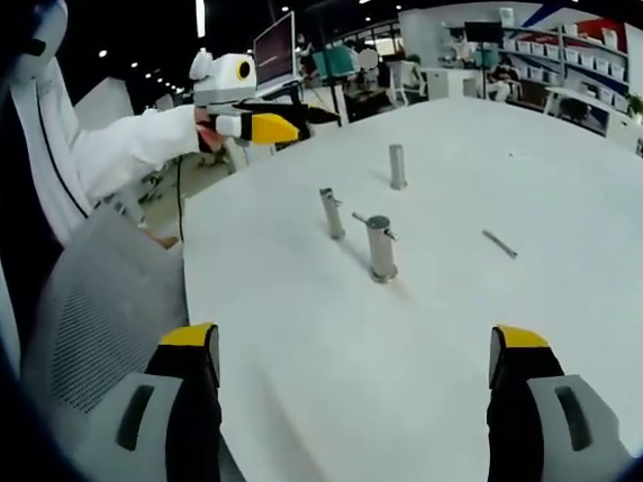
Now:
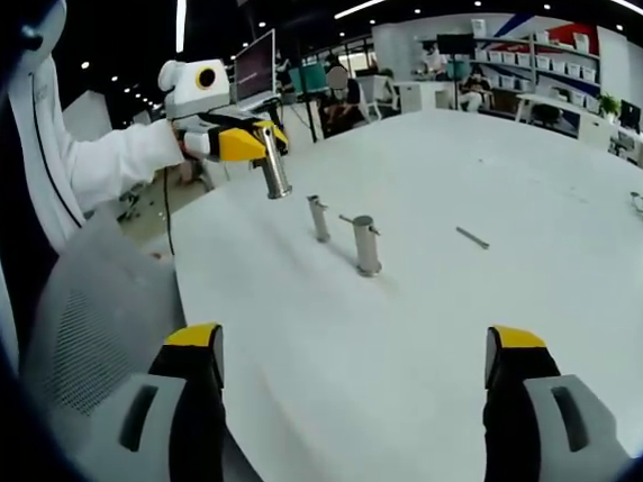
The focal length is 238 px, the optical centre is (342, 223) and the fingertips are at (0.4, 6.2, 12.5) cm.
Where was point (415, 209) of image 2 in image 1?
[438, 207]
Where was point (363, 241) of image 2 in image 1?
[378, 244]
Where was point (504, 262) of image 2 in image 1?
[530, 274]
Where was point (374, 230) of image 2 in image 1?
[390, 235]
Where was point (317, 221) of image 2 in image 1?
[330, 217]
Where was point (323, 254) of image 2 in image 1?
[336, 252]
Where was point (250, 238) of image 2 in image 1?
[261, 230]
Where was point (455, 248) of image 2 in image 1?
[479, 255]
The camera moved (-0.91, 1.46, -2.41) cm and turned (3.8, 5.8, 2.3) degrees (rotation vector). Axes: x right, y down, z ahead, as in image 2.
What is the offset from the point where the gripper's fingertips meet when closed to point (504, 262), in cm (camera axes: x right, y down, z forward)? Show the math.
In image 1: (530, 274)
Lens distortion: too large to triangulate
Depth ≈ 21.9 cm
Right of the camera ≈ 18.0 cm
Down from the camera ≈ 4.3 cm
Offset = (right, down, depth) − fingertips = (18.0, 4.3, 21.9) − (0.4, 6.2, 12.5) = (17.6, -1.9, 9.4) cm
Is that point where the fingertips would close? no
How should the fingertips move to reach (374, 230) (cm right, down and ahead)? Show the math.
In image 1: (390, 235)
Lens distortion: small
Without the rotation = (390, 235) rotated by (-3.8, -5.8, -2.3) degrees = (366, 249)
Disparity in y = 249 − 230 = 19 px
Pixels from centre = 249 − 223 = 26 px
Depth = (focal length × move down − pixels from centre × move ahead) ÷ disparity = (238 × 1.46 − 26 × (-2.41)) ÷ 19 = (347.48 − (-62.66)) ÷ 19 = 410.14 ÷ 19 = 21.6 cm
Right of the camera = (x − centre x) × depth ÷ focal length = (374 − 342) × 21.6 ÷ 238 = 2.9 cm
Down from the camera = (y − centre y) × depth ÷ focal length = (230 − 223) × 21.6 ÷ 238 = 0.6 cm
Offset = (right, down, depth) − fingertips = (2.9, 0.6, 21.6) − (0.4, 6.2, 12.5) = (2.5, -5.6, 9.1) cm
Is that point where the fingertips would close? no
